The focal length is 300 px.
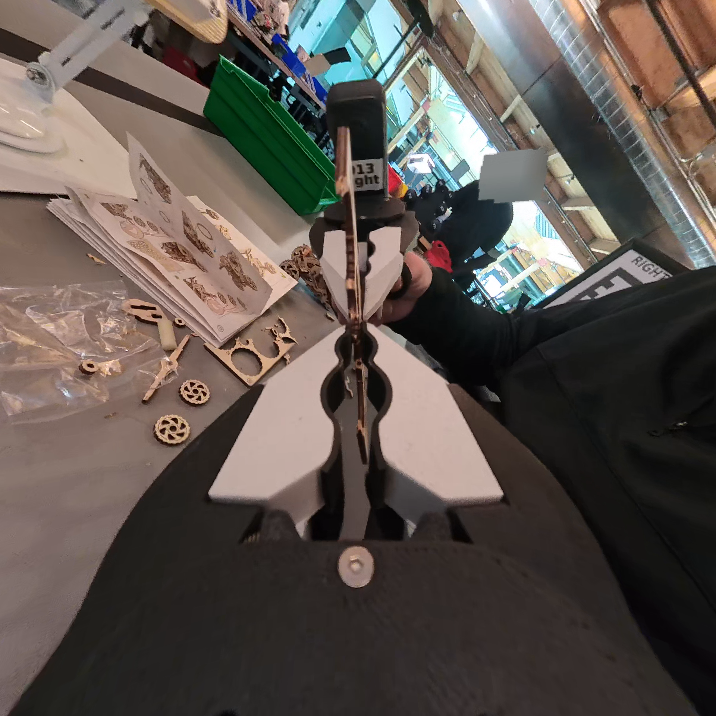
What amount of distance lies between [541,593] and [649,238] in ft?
17.380

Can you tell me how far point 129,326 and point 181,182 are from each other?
281 mm

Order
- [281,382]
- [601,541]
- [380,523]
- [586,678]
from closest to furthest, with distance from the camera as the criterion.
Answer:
1. [586,678]
2. [281,382]
3. [601,541]
4. [380,523]

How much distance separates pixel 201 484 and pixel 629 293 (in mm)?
520

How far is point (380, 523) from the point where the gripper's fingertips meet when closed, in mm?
232

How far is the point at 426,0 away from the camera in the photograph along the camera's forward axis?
14.832 ft

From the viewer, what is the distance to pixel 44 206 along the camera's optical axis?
236 mm

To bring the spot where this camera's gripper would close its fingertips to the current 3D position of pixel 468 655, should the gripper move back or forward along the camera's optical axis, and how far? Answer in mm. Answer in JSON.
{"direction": "back", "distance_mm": 111}

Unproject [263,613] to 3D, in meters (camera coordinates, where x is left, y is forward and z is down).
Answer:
(0.014, 0.044, 0.038)

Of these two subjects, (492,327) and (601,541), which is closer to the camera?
(601,541)

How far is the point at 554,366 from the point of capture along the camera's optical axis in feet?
1.157

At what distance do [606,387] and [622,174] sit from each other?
4.619 meters

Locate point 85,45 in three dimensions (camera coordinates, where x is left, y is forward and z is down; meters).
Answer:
(0.247, 0.272, -0.283)

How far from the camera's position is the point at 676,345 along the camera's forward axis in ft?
0.935

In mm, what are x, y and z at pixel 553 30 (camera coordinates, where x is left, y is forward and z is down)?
(-1825, 2797, -3047)

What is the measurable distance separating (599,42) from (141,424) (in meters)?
4.528

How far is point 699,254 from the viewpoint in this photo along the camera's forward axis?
3264 millimetres

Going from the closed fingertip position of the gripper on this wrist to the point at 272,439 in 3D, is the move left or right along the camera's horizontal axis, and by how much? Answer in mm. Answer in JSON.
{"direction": "left", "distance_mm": 22}

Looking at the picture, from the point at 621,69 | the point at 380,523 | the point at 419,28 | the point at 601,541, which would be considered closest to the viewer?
the point at 601,541

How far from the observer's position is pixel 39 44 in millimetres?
353

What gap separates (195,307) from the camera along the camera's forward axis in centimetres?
26.3

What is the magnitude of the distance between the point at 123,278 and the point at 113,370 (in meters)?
0.094

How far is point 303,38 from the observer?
4610 millimetres

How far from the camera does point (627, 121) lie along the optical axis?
2887 millimetres

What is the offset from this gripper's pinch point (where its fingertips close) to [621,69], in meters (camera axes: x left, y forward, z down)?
(-2.483, 2.683, -2.710)

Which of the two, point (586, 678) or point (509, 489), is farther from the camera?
point (509, 489)

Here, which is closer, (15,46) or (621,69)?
(15,46)
